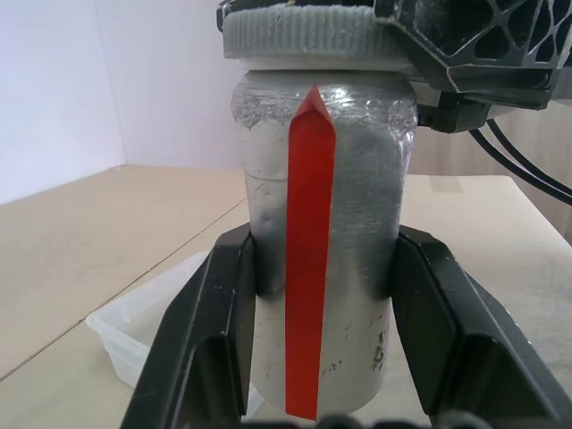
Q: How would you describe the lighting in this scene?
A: The scene is brightly and fairly evenly lit.
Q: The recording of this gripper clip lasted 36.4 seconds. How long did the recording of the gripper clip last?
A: The recording lasted 36.4 seconds.
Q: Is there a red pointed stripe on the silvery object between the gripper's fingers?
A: Yes, there is.
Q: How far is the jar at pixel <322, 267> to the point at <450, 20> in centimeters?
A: 5.4 cm
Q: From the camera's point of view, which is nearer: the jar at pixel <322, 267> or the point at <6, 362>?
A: the jar at pixel <322, 267>
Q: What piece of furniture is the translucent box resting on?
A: Table
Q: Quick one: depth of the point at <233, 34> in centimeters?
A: 7.0 cm
